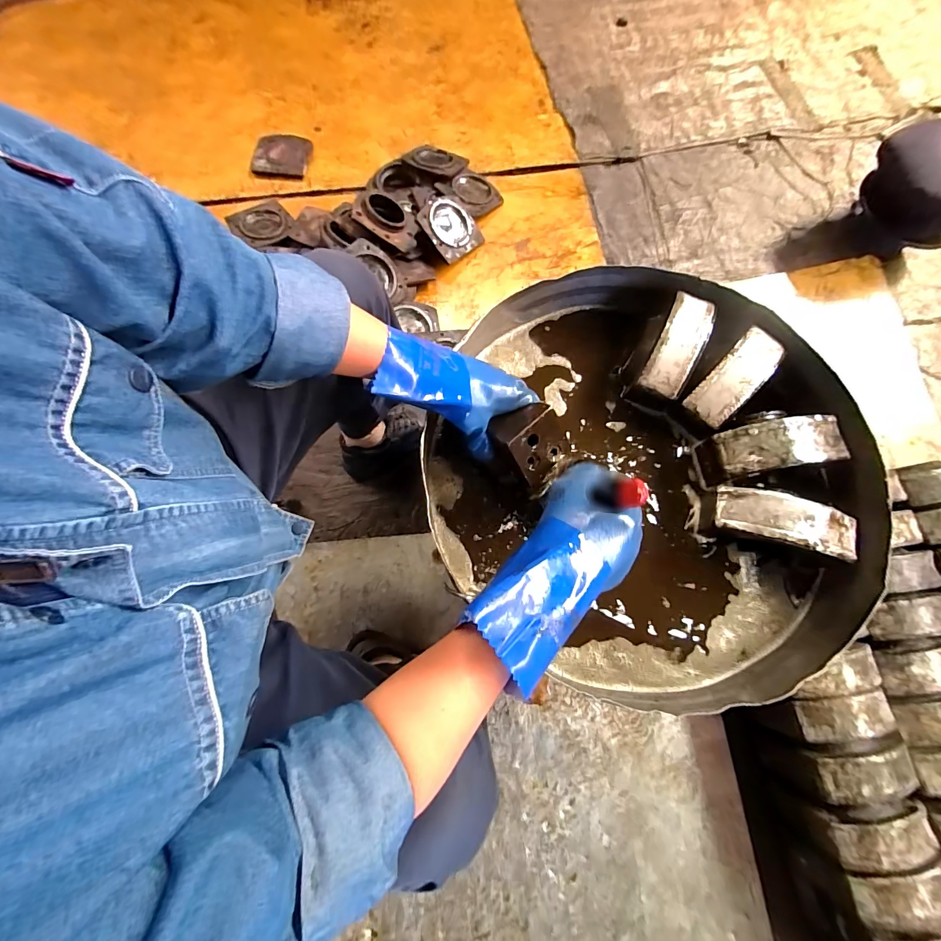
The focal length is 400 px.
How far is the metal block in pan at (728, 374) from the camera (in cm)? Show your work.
Endpoints: (773, 339), (698, 419)
Physical span ≈ 15.3 cm
Span in pixels = sqrt((773 - 698)^2 + (419 - 339)^2) = 110 px
Depth = focal length * physical span / span in pixels = 400 * 15.3 / 110 = 55.6 cm
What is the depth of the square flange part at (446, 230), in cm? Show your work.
Endpoints: (430, 200), (468, 254)
Physical span ≈ 17.7 cm
Span in pixels = sqrt((468 - 430)^2 + (254 - 200)^2) = 66 px
Depth = focal length * physical span / span in pixels = 400 * 17.7 / 66 = 107.3 cm
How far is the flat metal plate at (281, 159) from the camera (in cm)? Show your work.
Endpoints: (251, 157), (311, 156)
Physical span ≈ 18.7 cm
Span in pixels = sqrt((311 - 251)^2 + (157 - 156)^2) = 60 px
Depth = focal length * physical span / span in pixels = 400 * 18.7 / 60 = 124.7 cm
